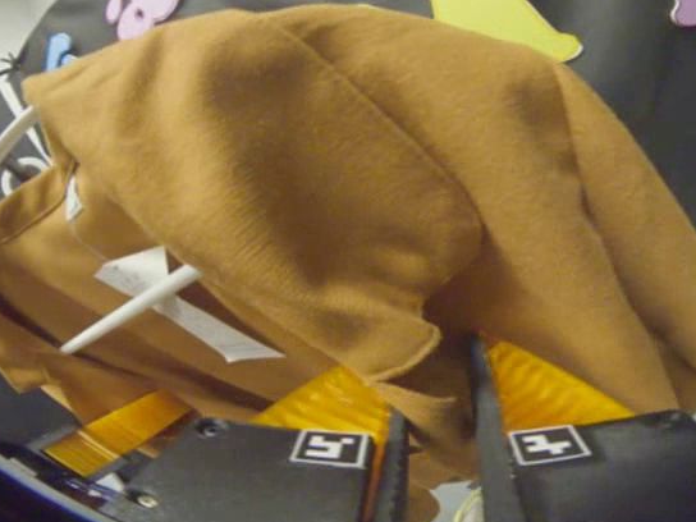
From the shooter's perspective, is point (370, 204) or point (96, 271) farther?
point (96, 271)

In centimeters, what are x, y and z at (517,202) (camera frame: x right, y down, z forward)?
(4.1, -1.6, 9.3)

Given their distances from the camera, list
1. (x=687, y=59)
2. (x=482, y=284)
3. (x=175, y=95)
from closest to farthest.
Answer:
(x=175, y=95)
(x=482, y=284)
(x=687, y=59)

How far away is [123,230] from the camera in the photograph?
14.1 centimetres

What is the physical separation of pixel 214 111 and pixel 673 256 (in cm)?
13.2

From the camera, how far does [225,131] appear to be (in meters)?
0.079

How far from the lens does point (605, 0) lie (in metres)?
0.342

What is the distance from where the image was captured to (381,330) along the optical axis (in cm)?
9.9

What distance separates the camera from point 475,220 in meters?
0.100

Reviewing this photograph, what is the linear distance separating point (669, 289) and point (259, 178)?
12.5 cm

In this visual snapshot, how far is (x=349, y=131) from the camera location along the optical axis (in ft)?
0.293

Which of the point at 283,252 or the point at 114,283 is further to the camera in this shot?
the point at 114,283

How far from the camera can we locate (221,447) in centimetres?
7.7

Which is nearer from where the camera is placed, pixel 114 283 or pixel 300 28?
pixel 300 28

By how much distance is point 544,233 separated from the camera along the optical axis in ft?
0.311

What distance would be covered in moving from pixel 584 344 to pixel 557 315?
0.052 ft

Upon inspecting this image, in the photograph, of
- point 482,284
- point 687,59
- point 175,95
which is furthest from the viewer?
point 687,59

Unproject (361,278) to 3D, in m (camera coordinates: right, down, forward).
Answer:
(0.003, 0.005, 0.100)

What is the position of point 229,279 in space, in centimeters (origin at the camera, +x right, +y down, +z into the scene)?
(-2.7, 0.5, 9.0)

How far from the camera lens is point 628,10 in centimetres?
33.8

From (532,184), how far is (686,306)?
0.260 feet

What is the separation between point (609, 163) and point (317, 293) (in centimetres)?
8.2

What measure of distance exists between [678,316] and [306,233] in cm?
12.4
